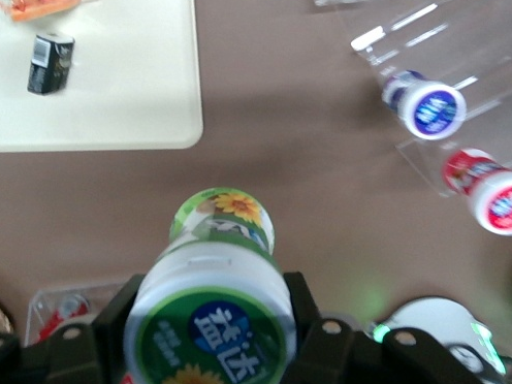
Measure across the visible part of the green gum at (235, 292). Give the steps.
Real size ~ 4.7 cm
Endpoints: (137, 292), (289, 292)
Size in pixels = 289 - 137 = 152 px
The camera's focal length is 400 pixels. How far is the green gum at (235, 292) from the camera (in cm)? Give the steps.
Depth = focal length * real size / size in pixels = 400 * 4.7 / 152 = 12.4 cm
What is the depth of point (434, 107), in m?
0.372
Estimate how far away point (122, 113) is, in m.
0.560
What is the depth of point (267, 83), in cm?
54.1
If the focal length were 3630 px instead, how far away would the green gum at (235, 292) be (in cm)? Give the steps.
Depth = focal length * real size / size in pixels = 3630 * 4.7 / 152 = 112.2 cm
